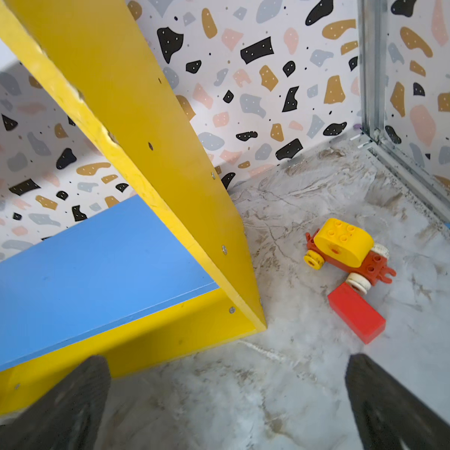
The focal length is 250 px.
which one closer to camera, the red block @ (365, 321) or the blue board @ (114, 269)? the red block
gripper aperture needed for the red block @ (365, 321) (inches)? 1.3 inches
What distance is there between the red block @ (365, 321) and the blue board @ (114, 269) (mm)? 302 millimetres
